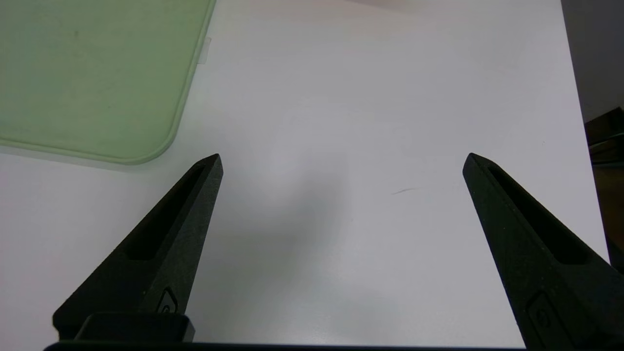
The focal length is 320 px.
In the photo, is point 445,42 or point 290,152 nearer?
point 290,152

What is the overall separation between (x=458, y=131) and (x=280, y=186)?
0.184 m

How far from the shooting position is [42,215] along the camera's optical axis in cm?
22.6

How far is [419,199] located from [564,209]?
15.0 cm

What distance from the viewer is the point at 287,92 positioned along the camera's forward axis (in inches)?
11.48

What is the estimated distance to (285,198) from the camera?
0.260m

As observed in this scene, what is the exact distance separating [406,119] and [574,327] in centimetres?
25.7

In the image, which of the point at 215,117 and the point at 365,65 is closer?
the point at 215,117

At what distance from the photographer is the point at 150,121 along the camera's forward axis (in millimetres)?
260

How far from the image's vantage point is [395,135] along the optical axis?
0.972 feet

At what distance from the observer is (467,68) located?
338 mm

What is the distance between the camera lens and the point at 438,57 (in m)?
0.335

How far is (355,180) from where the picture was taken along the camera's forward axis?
0.903 feet

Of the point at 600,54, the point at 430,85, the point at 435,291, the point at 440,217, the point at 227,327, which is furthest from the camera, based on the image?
the point at 600,54

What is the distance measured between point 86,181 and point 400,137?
26.4 centimetres

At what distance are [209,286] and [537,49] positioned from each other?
1.412 ft

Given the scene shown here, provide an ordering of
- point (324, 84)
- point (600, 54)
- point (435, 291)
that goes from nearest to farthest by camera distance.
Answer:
point (435, 291) < point (324, 84) < point (600, 54)

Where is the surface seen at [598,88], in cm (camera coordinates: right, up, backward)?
(62.6, 19.7, -69.0)

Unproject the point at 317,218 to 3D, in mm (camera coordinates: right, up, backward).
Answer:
(3, -33, -259)

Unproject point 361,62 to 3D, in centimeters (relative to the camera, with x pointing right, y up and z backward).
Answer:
(4.7, 11.5, -31.6)

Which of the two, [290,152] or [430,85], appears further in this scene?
[430,85]

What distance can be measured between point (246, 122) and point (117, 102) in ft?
0.349

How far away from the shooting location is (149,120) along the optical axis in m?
0.261
